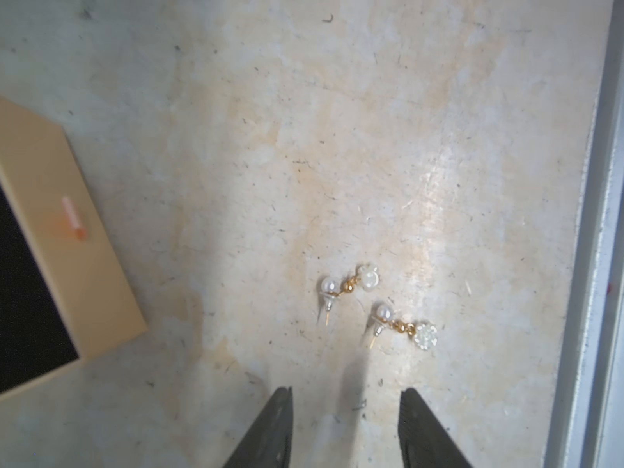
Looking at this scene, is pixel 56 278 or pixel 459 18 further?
pixel 459 18

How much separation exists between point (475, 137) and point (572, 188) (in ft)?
0.183

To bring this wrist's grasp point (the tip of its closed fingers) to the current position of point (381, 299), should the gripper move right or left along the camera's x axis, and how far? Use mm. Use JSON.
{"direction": "right", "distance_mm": 22}

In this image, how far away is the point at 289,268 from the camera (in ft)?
0.383

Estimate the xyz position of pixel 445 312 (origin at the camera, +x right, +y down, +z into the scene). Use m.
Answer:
(0.063, 0.034, 0.115)

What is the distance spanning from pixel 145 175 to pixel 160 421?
0.097m

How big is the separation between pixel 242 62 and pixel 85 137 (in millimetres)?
71

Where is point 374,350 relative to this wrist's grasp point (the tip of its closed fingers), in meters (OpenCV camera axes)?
(0.019, -0.006, 0.022)

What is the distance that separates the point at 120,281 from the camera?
11.1 cm

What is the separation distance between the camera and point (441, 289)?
0.381 ft

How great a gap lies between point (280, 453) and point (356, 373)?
0.049 m

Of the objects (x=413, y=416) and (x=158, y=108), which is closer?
(x=413, y=416)

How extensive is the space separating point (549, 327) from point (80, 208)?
0.689 ft

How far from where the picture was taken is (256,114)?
12.1 centimetres

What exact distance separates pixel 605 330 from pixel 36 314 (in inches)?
9.13

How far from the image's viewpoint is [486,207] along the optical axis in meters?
0.119

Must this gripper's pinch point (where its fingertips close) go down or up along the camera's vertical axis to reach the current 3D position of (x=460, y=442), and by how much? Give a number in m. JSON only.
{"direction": "down", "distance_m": 0.036}

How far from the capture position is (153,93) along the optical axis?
0.397 ft

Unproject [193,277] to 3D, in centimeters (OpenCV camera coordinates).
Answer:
(-5.0, 1.8, 11.7)

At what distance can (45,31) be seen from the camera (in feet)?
0.402

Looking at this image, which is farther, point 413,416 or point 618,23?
point 618,23

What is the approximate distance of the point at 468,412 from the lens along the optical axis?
0.112 m

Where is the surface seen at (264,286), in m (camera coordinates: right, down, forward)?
(-0.020, 0.022, 0.116)

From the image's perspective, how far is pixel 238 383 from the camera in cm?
11.4

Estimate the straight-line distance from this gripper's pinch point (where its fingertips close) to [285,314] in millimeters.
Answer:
38
